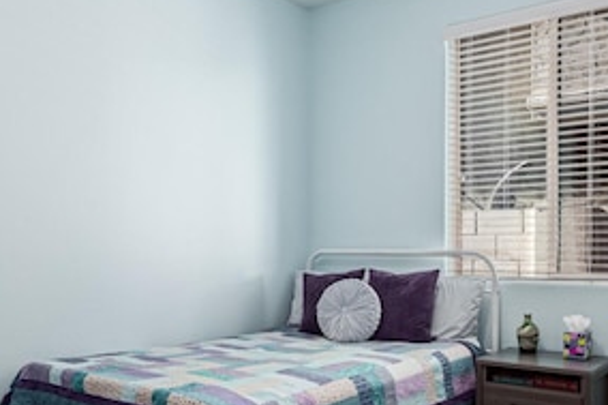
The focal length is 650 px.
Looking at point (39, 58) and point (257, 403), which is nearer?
point (257, 403)

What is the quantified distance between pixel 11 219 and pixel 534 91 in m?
2.63

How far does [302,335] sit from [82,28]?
190 centimetres

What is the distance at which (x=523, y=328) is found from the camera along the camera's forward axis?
318 centimetres

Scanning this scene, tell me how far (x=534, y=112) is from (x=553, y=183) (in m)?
0.41

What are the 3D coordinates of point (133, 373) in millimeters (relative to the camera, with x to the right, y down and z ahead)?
(-627, 640, 2408)

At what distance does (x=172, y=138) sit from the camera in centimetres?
351

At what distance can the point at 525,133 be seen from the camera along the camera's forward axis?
3.50 meters

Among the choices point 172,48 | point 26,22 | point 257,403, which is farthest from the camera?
point 172,48

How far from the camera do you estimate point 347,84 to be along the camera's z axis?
165 inches

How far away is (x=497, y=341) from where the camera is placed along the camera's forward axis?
3300 mm

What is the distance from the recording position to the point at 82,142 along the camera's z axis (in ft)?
10.2

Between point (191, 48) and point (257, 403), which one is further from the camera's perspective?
point (191, 48)

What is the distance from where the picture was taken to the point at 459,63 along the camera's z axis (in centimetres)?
376

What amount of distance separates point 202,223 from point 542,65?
6.61 ft

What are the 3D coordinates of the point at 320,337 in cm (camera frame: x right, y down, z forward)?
(9, 75, 352)

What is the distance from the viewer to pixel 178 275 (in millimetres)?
3478

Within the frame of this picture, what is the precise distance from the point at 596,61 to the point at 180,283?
7.92 ft

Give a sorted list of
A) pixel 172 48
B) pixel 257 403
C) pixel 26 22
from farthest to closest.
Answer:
pixel 172 48 → pixel 26 22 → pixel 257 403

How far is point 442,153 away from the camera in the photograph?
3.73 m

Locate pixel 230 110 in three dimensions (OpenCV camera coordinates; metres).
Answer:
(-0.42, -0.52, 3.84)

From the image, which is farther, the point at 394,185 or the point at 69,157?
the point at 394,185

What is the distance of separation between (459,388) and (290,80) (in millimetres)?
2245
